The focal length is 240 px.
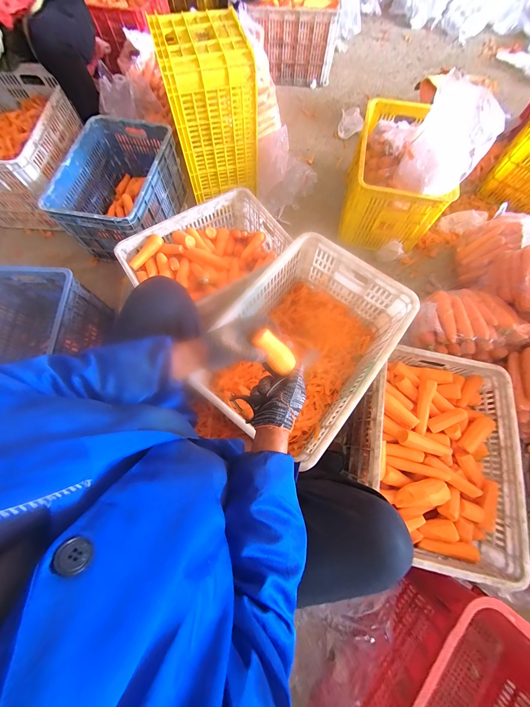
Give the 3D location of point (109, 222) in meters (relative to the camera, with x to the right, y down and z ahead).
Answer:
(-0.576, -0.487, 0.890)

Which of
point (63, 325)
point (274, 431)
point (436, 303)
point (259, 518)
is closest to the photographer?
point (259, 518)

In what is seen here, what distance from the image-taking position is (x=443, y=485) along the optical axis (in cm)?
64.2

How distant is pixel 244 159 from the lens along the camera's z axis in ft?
3.413

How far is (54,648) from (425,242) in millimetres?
1583

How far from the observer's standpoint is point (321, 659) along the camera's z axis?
1.922ft

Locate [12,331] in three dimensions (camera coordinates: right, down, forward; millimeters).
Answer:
(-992, -85, 941)

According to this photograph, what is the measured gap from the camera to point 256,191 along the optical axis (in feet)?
3.775

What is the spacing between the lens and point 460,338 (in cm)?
83.8

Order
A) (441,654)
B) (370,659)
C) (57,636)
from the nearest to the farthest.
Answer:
1. (57,636)
2. (441,654)
3. (370,659)

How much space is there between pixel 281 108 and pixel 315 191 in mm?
711

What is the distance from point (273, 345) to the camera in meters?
0.407

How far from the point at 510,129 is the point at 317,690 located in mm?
2729

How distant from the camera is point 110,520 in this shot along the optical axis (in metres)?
0.183

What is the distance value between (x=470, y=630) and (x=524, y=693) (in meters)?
0.177

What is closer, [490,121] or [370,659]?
[370,659]

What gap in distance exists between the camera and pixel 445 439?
69.2 centimetres

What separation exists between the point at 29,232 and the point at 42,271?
26.76 inches

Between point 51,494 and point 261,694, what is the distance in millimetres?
255

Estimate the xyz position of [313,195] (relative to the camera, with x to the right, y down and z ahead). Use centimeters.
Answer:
(26.4, -86.3, 131.1)

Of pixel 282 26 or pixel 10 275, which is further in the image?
pixel 282 26

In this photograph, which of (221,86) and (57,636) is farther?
(221,86)

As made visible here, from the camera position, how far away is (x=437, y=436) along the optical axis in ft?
2.270
